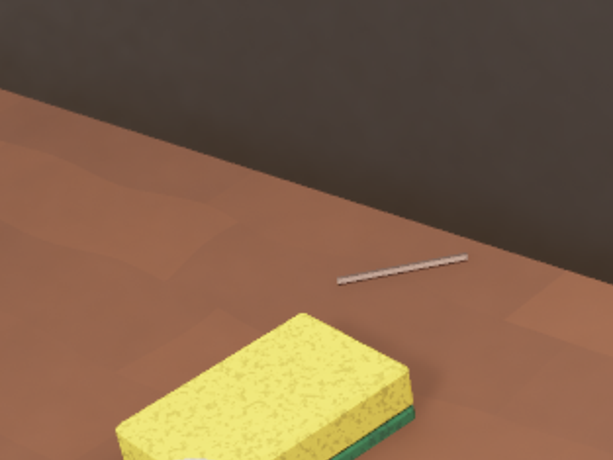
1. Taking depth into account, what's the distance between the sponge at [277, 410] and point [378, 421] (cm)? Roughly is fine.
4
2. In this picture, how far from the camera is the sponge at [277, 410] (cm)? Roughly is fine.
63
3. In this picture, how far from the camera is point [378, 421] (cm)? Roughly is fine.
63
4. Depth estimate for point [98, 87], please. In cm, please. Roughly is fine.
136
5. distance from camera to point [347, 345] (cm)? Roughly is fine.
65
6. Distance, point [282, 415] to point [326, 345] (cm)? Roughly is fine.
4
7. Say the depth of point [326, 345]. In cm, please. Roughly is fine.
65
